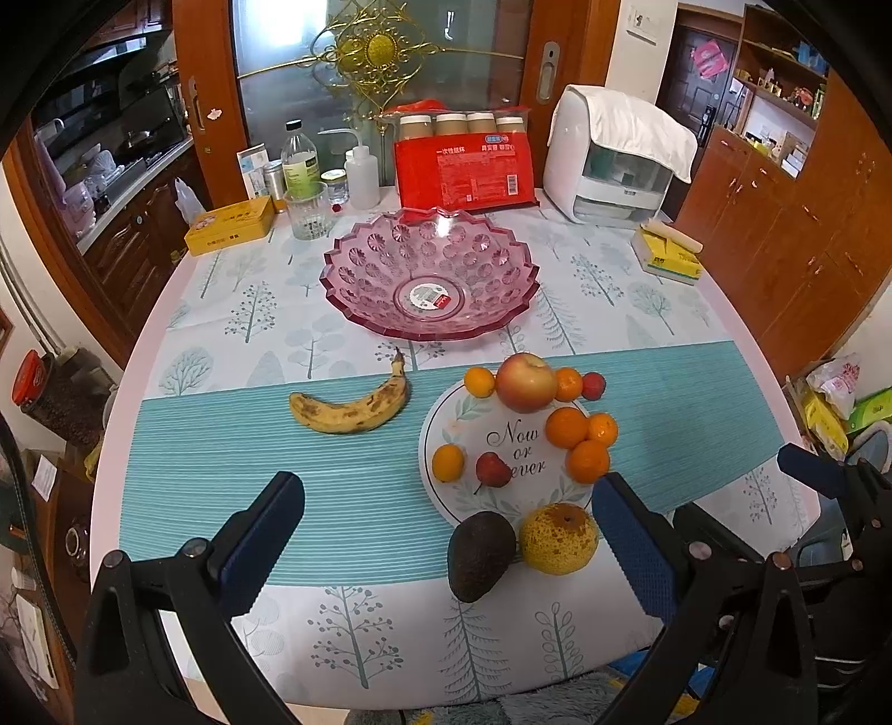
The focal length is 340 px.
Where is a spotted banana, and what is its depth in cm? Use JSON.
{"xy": [351, 417], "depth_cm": 33.0}
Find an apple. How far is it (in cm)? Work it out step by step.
Position in the image: (526, 382)
Edge pixels: (504, 362), (547, 405)
Size in pixels = sqrt((547 - 504)**2 + (405 - 362)**2) = 61 px
True size ~ 6.3 cm
Depth = focal length * true size / size in pixels = 340 * 6.3 / 61 = 35.1 cm
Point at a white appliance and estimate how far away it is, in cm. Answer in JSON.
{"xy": [616, 156], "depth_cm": 49.0}
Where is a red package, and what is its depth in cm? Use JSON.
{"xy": [465, 173], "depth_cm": 53.1}
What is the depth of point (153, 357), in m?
0.39
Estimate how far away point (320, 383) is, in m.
0.38
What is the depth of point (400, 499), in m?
0.32
